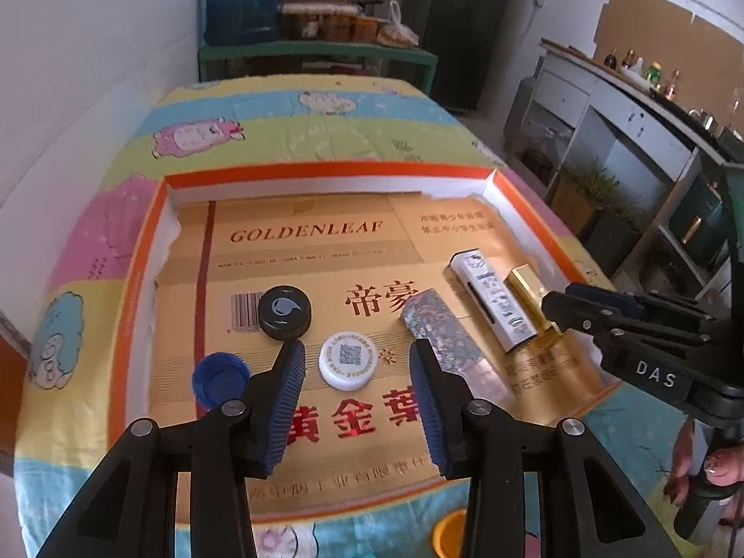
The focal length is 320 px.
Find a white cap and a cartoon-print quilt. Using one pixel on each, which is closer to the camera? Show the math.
White cap: at (349, 354), depth: about 15.5 cm
Cartoon-print quilt: at (272, 118), depth: about 37.2 cm
Compare the depths: 15.5 < 37.2
Closer: white cap
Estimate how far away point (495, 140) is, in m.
1.860
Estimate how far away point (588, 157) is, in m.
1.122
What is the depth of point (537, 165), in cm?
135.2
